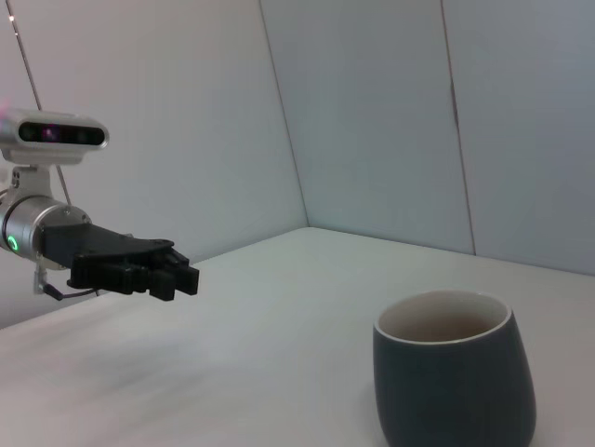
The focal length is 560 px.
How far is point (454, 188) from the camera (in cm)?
69.7
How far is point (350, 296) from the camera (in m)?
0.647
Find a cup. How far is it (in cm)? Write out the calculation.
Pixel: (453, 382)
Edges: (374, 368), (529, 368)
Span in pixels = 529 − 374 = 155 px
Real span ≈ 8.9 cm
Distance = focal length × real span / span in pixels = 560 × 8.9 / 155 = 32.2 cm
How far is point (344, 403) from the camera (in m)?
0.430
